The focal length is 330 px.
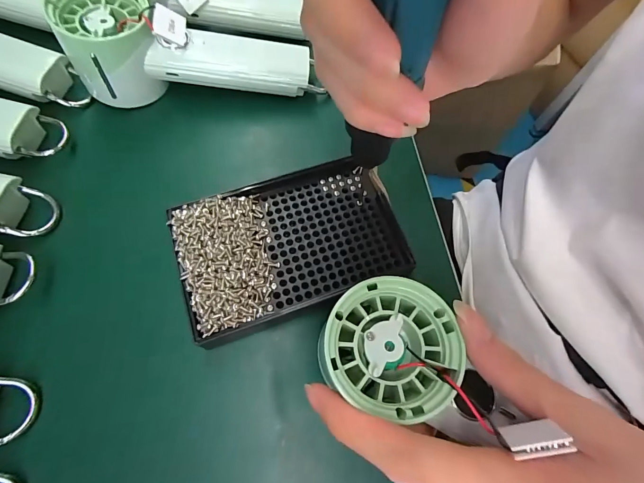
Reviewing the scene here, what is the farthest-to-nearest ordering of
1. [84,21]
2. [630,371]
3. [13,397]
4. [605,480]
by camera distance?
[630,371] → [84,21] → [13,397] → [605,480]

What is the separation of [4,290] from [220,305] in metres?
0.142

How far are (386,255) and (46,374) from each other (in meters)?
0.223

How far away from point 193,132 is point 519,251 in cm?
29.4

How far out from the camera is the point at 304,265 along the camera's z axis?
21.0 cm

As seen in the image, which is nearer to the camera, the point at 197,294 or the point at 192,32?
the point at 197,294

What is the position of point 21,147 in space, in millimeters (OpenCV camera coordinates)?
(-212, -66, 232)

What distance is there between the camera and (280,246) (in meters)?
0.214

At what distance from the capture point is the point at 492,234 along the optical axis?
32.6 cm

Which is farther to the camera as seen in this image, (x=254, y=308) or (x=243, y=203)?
(x=243, y=203)

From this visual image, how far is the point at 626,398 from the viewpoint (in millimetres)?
252

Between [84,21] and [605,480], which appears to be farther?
[84,21]

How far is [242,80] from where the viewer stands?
25.6cm

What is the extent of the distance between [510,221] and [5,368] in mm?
387

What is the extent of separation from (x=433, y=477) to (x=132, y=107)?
0.309 metres

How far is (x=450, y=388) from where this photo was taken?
145 millimetres

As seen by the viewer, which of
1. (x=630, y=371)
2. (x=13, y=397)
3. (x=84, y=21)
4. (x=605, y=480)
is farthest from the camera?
(x=630, y=371)

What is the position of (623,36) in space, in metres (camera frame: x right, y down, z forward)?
(0.182, -0.124, 0.199)

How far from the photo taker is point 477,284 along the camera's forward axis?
1.039ft

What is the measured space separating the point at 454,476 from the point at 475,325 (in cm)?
6.1

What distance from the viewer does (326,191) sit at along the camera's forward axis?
232 mm

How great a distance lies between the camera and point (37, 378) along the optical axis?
19.7 cm

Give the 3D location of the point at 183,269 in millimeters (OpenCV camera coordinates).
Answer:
(-82, 16, 196)
